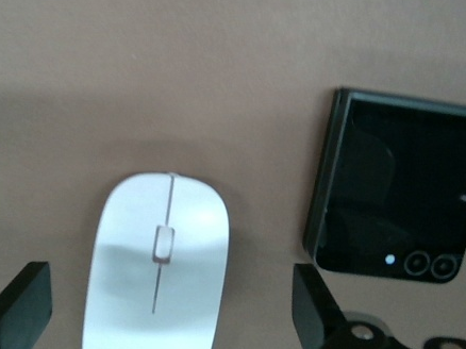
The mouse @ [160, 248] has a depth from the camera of seventeen centimetres.
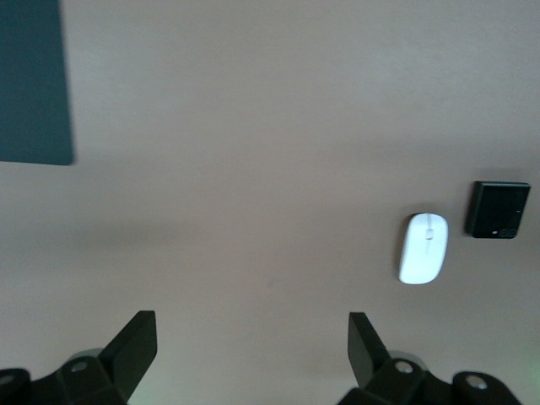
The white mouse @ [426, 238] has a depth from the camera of forty-six centimetres.
